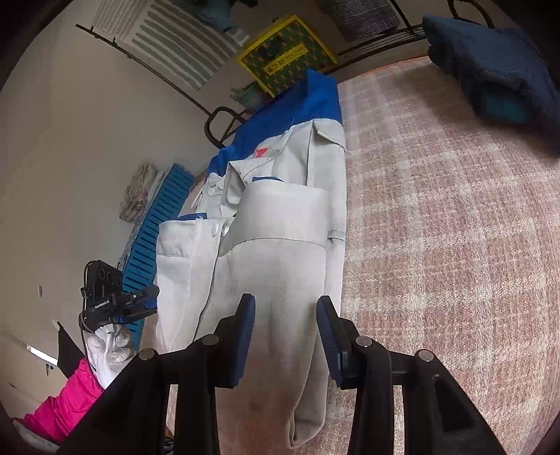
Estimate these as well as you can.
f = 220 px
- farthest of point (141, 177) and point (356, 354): Point (141, 177)
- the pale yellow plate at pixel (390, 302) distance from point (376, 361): No pale yellow plate visible
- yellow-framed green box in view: Yes
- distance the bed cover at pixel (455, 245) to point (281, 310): 5 inches
